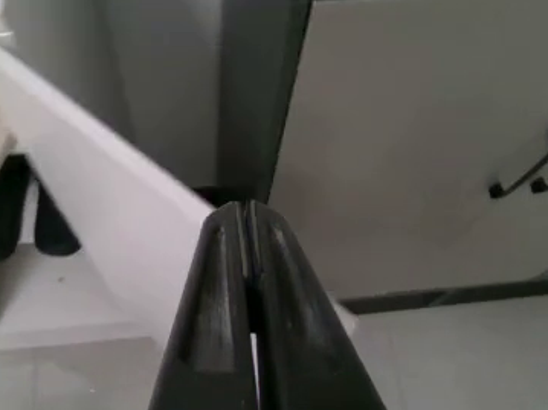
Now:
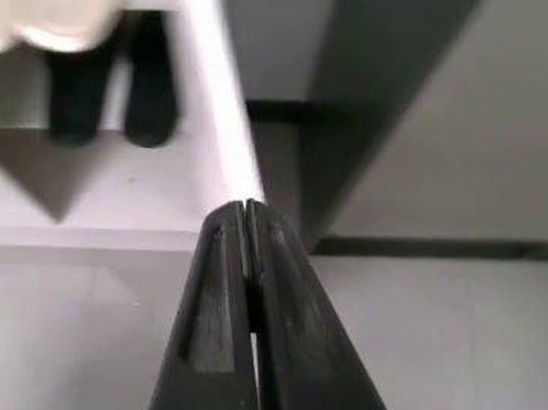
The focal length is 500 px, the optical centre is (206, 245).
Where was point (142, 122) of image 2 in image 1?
[53, 236]
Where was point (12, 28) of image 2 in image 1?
out of view
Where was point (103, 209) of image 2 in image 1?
[34, 311]
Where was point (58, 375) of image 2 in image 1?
out of view
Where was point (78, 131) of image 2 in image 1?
out of view
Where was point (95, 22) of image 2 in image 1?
out of view
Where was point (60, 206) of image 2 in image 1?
out of view
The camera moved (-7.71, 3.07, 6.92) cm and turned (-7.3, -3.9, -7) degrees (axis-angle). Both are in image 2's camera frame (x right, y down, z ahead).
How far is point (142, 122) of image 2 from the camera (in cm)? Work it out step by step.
Match in image 1: (53, 236)
Lens distortion: small
Corrected for the turn = (53, 236) rotated by (7.3, 3.9, 7) degrees = (94, 156)
Disparity in x = 94 - 142 = -48 px
Pixels from centre = 94 - 206 = -112 px
Depth = (focal length * move right - pixels from centre * move ahead) / disparity = (500 * (-7.71) - (-112) * 6.92) / (-48) = (-3855 - (-775.04)) / (-48) = -3079.96 / (-48) = 64.2 cm
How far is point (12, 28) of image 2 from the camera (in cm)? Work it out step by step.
Match in image 1: out of view, so can't triangulate
Estimated depth: about 42.1 cm
